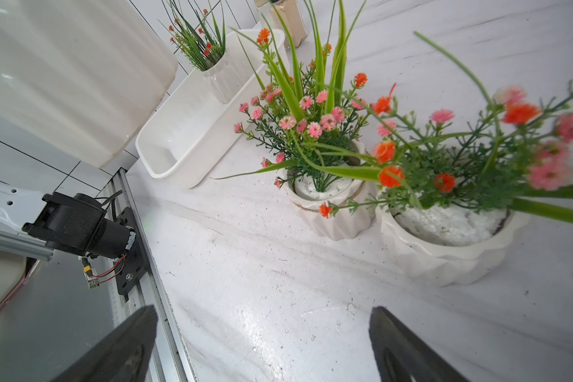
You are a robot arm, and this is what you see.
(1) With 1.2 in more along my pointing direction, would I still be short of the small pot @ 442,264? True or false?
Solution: true
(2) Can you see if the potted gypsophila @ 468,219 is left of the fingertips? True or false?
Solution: false
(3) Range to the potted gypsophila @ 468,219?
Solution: about 6 in
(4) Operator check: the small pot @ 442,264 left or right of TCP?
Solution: right
